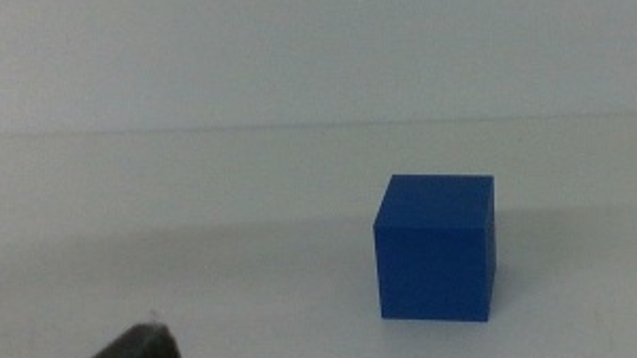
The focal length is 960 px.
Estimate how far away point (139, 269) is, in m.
0.50
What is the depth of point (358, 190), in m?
0.57
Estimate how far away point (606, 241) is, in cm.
50.5
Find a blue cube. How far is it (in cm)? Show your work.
Pixel: (435, 246)
Edges: (434, 175), (434, 320)
Size in pixels = 320 - 175 = 145 px
True size ≈ 6.8 cm
Distance = focal length * true size / size in pixels = 960 * 6.8 / 145 = 45.0 cm
